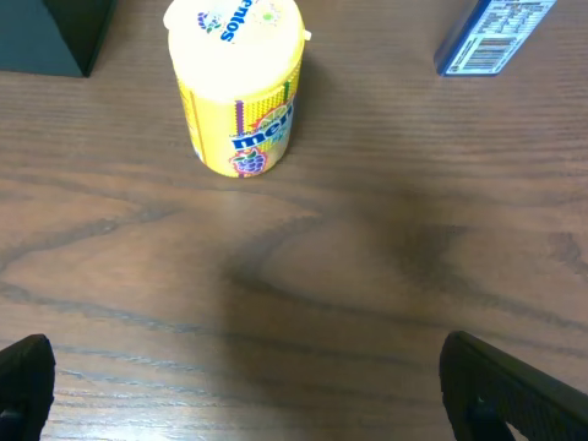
the small blue box at x=486, y=37 distance along gripper axis - 6.9 inches
gripper-frame vertical shift to the small blue box at x=486, y=37 - Up 2.8 inches
side offset the small blue box at x=486, y=37 - Right 5.5 inches
